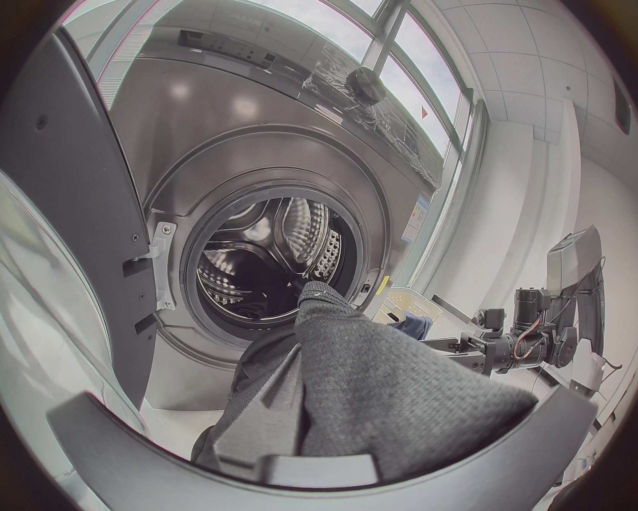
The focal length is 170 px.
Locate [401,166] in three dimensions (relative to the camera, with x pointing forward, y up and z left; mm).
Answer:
(275, 160, -151)

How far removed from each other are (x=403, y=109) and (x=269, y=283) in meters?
0.601

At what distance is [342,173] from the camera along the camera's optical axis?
0.243 metres

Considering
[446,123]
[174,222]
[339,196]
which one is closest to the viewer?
[174,222]

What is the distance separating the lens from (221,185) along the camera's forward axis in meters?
0.178

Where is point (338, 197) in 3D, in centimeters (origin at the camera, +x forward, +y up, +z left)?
(25.4, 8.7, -3.0)

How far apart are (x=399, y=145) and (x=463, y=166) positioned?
2.277 meters

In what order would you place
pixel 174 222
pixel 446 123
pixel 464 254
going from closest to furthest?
pixel 174 222, pixel 446 123, pixel 464 254

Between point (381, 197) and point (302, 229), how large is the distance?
340 millimetres

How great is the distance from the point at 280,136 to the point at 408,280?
222.9cm

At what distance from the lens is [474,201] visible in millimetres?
1698

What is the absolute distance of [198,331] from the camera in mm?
237

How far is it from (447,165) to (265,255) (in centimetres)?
221.7

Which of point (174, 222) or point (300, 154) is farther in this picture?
point (300, 154)

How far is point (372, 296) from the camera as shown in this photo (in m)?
0.406

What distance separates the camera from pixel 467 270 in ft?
5.827

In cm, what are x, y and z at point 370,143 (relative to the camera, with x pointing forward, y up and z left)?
(22.8, 16.9, -7.7)

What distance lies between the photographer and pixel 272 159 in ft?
0.631

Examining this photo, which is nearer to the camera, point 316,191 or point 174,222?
point 174,222

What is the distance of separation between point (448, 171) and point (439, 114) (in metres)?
0.663

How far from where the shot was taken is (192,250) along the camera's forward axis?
18.7 cm

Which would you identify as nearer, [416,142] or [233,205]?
[233,205]

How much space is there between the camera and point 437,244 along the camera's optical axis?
1.798 meters
